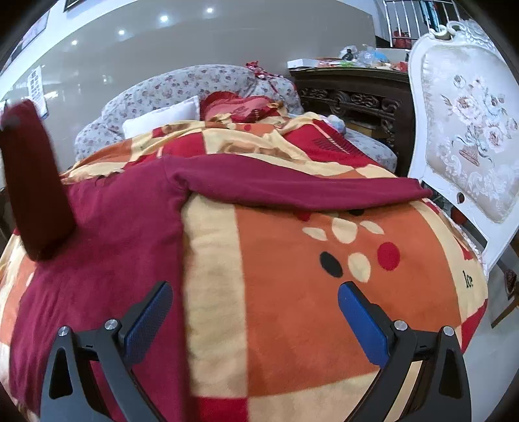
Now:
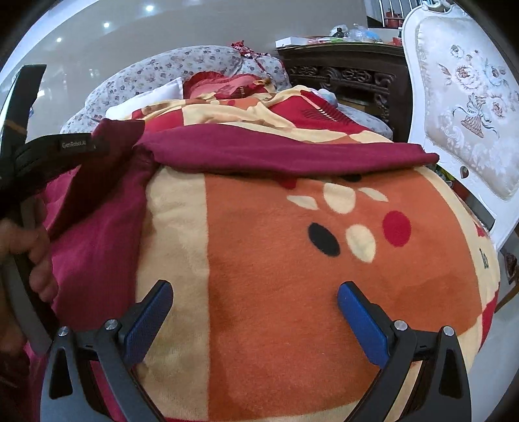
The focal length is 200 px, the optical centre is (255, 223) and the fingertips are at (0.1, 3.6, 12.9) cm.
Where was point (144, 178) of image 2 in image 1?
[179, 204]
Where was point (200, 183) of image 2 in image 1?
[231, 213]
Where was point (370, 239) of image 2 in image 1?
[366, 264]
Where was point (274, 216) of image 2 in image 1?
[293, 244]
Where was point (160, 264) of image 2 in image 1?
[202, 280]
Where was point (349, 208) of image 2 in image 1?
[352, 239]
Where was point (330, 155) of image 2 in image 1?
[339, 191]
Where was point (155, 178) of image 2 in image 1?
[190, 204]
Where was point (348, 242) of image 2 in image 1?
[349, 266]
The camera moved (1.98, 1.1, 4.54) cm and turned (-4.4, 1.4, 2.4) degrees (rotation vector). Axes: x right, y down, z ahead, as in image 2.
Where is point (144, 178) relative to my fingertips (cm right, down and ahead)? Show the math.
Match in image 1: (179, 204)
Lens distortion: too large to triangulate
Estimated depth ≈ 19.8 cm
Right of the camera ≈ -12.6 cm
Down from the camera ≈ -5.1 cm
From the fingertips = (right, down, depth) - fingertips = (-12.6, -5.1, 19.8) - (0.1, 3.6, 12.9) = (-12.7, -8.7, 6.9) cm
Between the fingers? no
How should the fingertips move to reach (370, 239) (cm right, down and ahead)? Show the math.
Match in image 1: (366, 264)
Lens distortion: too large to triangulate
Estimated depth ≈ 14.7 cm
Right of the camera ≈ 9.6 cm
Down from the camera ≈ 1.3 cm
From the fingertips = (right, down, depth) - fingertips = (9.6, 1.3, 14.7) - (0.1, 3.6, 12.9) = (9.5, -2.3, 1.8) cm
Between the fingers? no
